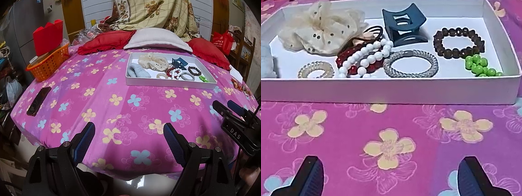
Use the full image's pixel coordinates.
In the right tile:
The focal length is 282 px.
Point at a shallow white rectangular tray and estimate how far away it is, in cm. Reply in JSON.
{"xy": [366, 90], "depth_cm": 26.5}
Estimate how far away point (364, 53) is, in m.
0.326
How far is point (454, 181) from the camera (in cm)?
19.4
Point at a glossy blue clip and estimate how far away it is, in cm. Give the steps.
Pixel: (404, 29)
Opposite edges: (385, 28), (425, 21)
Size in the image = sqrt((425 - 385)^2 + (28 - 21)^2) = 41 px
True size ≈ 5.0 cm
Depth = focal length * true size / size in the image = 282 * 5.0 / 41 = 34.4 cm
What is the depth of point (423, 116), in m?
0.253
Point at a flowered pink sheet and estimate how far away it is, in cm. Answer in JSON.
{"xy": [384, 133], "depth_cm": 24.1}
